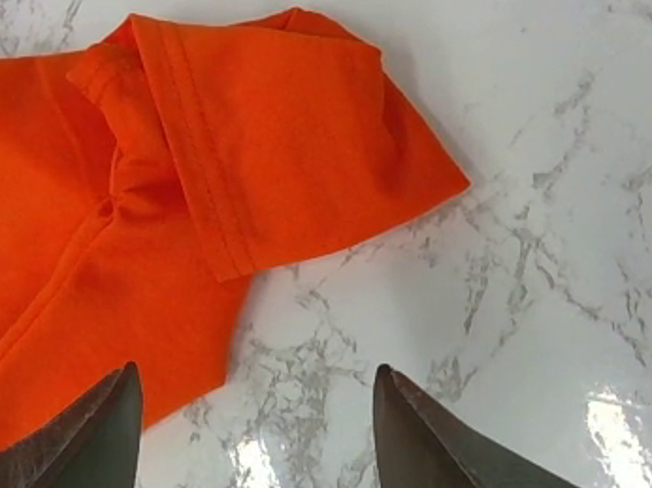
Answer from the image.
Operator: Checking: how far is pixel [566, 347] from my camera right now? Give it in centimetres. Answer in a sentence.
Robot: From the viewpoint of this photo, pixel [566, 347] is 23.5 cm away.
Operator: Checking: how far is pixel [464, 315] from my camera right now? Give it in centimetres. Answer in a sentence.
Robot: From the viewpoint of this photo, pixel [464, 315] is 24.5 cm away.
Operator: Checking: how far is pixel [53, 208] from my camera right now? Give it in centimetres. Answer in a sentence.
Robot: From the viewpoint of this photo, pixel [53, 208] is 26.5 cm away.
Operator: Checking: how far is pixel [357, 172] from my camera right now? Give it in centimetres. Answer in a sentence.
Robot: From the viewpoint of this photo, pixel [357, 172] is 24.1 cm away.
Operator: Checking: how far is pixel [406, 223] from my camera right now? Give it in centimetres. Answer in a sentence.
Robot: From the viewpoint of this photo, pixel [406, 223] is 25.5 cm away.
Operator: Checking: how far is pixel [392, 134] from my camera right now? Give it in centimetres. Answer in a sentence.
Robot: From the viewpoint of this photo, pixel [392, 134] is 24.8 cm away.
